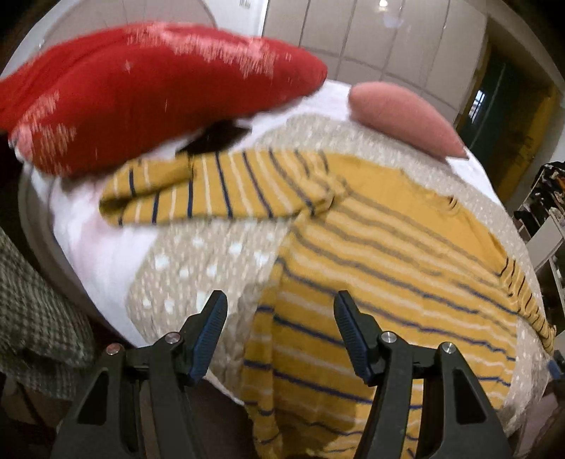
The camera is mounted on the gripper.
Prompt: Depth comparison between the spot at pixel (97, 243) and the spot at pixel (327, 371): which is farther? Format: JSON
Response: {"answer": "spot at pixel (97, 243)"}

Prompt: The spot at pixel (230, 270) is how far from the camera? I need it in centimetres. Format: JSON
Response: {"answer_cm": 18.6}

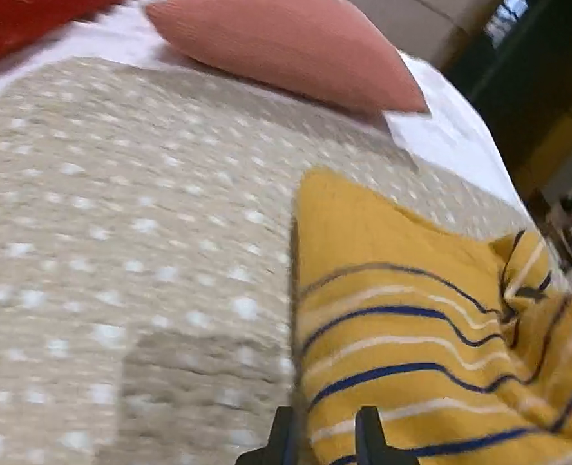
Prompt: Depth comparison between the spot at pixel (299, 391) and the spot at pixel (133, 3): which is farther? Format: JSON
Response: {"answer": "spot at pixel (133, 3)"}

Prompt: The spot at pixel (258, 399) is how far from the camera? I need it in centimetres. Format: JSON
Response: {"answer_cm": 21.9}

